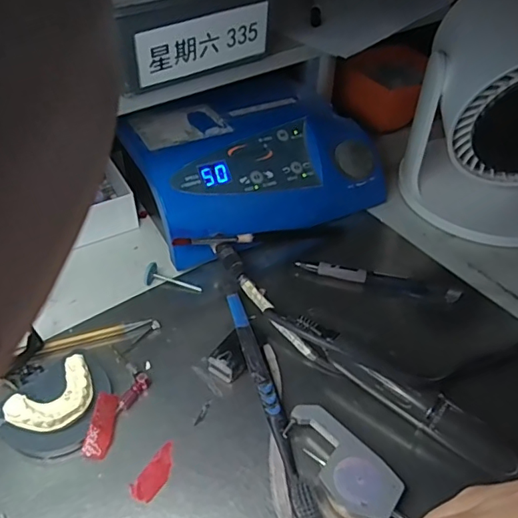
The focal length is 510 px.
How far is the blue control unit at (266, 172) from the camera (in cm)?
49.4
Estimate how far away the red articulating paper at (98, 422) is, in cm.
32.5
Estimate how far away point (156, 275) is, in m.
0.413
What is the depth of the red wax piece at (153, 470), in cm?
30.9
